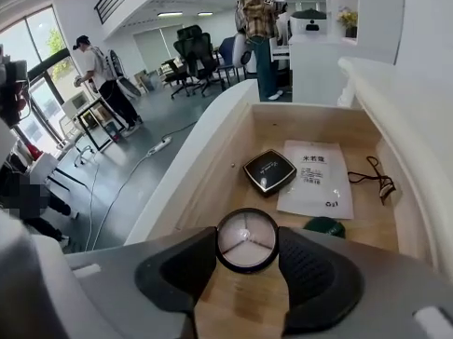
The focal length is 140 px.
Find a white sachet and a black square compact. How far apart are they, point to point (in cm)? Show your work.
White sachet: pixel (318, 180), depth ≈ 21.0 cm
Black square compact: pixel (270, 170), depth ≈ 22.0 cm
Difference in the image plane ≈ 7.8 cm
Depth difference = 22.0 - 21.0 = 1.0 cm
Total distance = √(difference in the image plane² + depth difference²) = √(7.8² + 1.0²) = 7.9 cm
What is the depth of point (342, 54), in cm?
57.0
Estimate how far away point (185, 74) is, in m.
2.403
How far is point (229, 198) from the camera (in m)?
0.209
